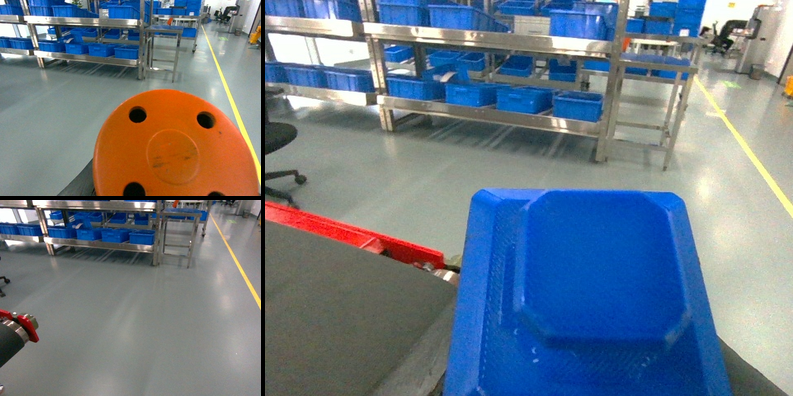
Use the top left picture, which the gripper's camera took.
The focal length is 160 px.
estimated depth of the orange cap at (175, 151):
0.07 m
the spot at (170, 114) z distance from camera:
0.08 m
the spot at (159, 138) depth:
0.07 m
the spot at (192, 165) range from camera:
0.07 m
